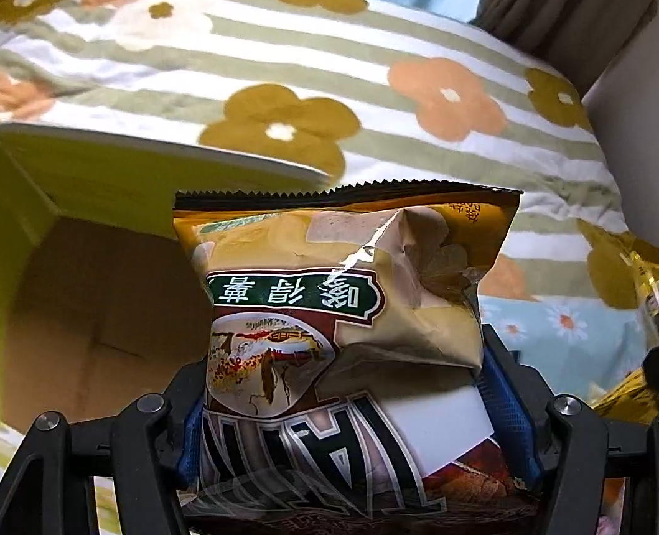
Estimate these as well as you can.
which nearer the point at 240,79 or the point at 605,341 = the point at 605,341
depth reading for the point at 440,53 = 875 millimetres
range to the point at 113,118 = 615 millimetres
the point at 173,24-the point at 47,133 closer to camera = the point at 47,133
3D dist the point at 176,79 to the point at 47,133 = 537 millimetres
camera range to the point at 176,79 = 679 millimetres
